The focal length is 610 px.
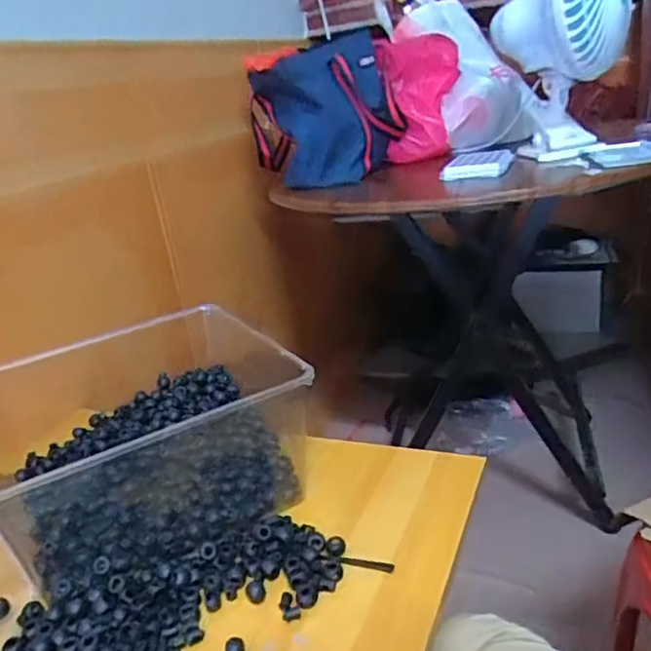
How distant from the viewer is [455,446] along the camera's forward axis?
1.474 metres

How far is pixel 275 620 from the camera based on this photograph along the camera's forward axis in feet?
1.606

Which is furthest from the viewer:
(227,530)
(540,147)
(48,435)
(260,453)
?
(540,147)

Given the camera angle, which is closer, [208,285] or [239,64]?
[239,64]

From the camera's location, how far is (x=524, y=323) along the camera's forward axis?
168.0 centimetres

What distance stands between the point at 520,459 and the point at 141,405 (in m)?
1.030

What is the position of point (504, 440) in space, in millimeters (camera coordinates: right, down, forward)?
(450, 291, 1532)

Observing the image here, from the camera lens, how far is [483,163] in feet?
3.139

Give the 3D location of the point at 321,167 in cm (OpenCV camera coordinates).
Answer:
(-0.8, -28.3, 108.9)

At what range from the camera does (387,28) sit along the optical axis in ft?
3.821

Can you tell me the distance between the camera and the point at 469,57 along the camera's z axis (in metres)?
1.031

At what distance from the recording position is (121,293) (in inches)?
42.13

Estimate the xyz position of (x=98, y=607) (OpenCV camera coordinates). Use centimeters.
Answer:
(-18.5, 23.1, 49.8)

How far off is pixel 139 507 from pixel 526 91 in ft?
2.901

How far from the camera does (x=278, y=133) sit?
1.068m

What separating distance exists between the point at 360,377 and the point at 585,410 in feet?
2.216

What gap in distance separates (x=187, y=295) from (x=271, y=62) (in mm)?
913

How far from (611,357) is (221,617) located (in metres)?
1.624

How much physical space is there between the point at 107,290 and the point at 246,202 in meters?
0.441

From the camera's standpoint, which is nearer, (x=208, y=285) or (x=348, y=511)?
(x=348, y=511)

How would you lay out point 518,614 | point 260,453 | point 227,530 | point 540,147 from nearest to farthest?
point 227,530 → point 260,453 → point 540,147 → point 518,614

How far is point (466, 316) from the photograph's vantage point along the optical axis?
1660 mm

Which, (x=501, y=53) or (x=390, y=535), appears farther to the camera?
(x=501, y=53)
